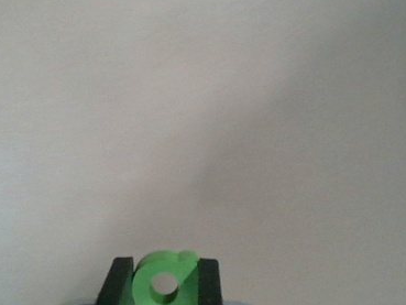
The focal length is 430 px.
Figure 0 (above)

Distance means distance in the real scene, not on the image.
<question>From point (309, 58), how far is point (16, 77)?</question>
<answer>14.2 centimeters</answer>
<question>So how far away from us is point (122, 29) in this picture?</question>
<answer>19.8 centimeters</answer>
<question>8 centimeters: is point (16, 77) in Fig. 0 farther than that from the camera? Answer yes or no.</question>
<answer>yes</answer>
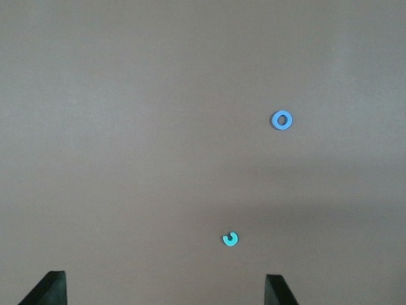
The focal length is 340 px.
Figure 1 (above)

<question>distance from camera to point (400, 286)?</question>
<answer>62.5 centimeters</answer>
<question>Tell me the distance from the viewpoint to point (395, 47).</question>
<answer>60.2 centimeters</answer>
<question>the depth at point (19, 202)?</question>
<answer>56.8 centimeters</answer>
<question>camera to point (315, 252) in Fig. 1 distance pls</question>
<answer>61.2 centimeters</answer>
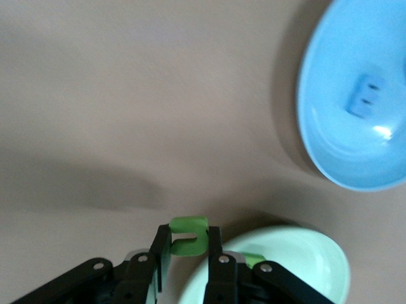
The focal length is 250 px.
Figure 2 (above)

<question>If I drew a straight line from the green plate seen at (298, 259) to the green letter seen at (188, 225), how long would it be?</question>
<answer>17.7 centimeters</answer>
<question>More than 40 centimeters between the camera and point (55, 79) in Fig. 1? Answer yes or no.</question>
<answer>yes</answer>
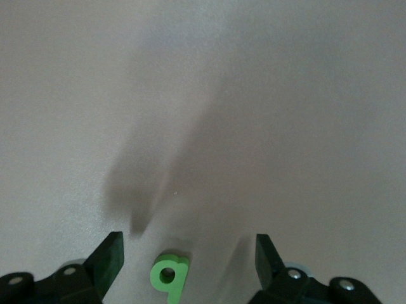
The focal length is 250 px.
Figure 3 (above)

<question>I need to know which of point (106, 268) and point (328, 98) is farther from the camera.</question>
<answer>point (328, 98)</answer>
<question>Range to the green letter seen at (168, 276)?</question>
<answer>17.1 centimeters</answer>
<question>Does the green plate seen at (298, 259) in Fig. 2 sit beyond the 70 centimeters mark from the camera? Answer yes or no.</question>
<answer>no</answer>
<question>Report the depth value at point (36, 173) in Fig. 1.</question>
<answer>56.8 centimeters</answer>
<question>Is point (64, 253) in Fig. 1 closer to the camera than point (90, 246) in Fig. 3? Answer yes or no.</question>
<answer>no</answer>
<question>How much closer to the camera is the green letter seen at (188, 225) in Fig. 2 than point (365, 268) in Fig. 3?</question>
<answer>2.7 centimeters</answer>
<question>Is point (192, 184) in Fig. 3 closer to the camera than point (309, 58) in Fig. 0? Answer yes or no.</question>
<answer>yes</answer>
